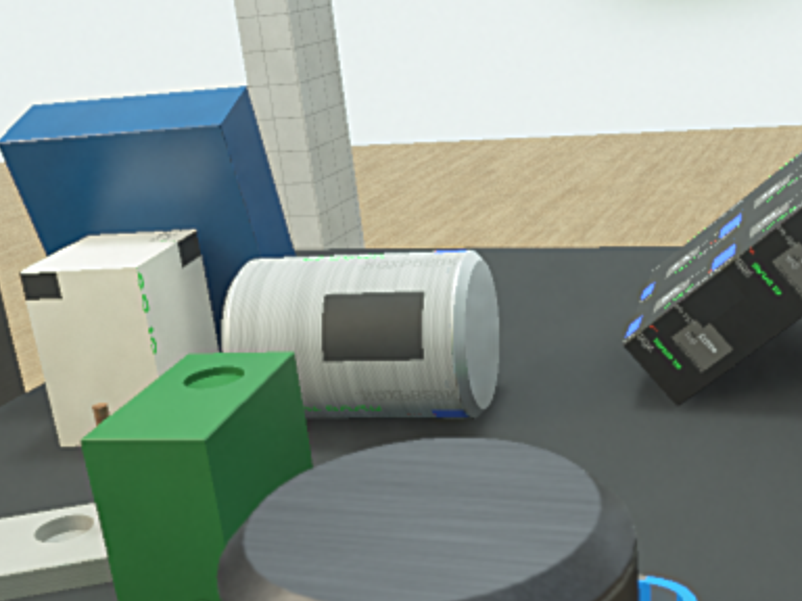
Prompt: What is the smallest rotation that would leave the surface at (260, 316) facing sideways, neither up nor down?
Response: 35°

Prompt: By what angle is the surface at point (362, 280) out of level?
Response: 29°

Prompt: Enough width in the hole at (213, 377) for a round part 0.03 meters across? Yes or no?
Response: No

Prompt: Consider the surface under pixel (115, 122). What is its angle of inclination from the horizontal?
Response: 18°

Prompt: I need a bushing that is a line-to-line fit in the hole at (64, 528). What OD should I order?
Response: 0.02 meters

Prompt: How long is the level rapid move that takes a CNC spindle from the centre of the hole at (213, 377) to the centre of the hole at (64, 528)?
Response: 0.07 meters

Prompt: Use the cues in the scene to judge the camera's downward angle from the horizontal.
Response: 16°

